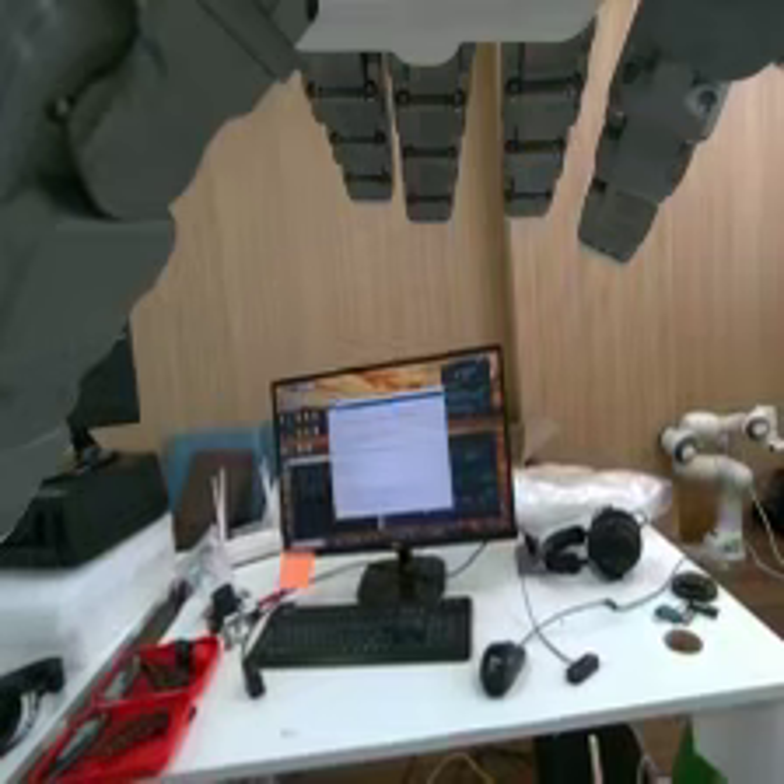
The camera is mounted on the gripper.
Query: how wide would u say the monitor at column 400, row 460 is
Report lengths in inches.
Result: about 20.3 in
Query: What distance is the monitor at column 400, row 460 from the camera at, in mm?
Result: about 1071 mm
